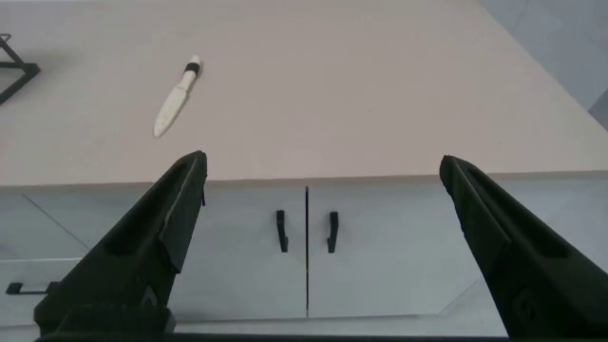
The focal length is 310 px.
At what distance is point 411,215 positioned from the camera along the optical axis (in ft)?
1.536

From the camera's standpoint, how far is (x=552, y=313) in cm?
7.0

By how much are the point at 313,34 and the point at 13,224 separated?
599 millimetres

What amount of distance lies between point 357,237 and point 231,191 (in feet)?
0.737

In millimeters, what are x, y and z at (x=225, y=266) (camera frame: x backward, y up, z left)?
(-606, -185, 155)

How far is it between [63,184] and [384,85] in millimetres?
470

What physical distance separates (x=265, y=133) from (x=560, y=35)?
36.10 inches

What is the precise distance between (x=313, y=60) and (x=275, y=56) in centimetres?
7.0

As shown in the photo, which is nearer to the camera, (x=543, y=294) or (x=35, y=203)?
(x=543, y=294)

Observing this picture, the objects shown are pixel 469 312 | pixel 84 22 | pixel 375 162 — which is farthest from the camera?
pixel 469 312

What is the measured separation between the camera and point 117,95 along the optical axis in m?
0.478

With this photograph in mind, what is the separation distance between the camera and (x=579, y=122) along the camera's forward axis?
44.0 centimetres

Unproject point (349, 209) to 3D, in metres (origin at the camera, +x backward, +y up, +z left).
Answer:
(-0.454, -0.054, -0.065)

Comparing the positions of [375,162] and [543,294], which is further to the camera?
[375,162]

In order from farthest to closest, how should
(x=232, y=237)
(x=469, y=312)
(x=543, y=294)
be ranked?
(x=469, y=312) → (x=232, y=237) → (x=543, y=294)

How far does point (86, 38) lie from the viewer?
60.4 cm

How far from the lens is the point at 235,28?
0.638 metres

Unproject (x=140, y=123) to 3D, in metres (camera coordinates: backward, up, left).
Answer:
(-0.435, 0.069, 0.233)

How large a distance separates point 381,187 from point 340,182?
6.3cm

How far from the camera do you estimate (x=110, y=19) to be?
666 millimetres

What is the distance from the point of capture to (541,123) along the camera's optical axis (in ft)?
1.435

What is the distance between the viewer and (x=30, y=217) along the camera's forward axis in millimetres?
444

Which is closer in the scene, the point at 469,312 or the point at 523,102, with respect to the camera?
the point at 523,102
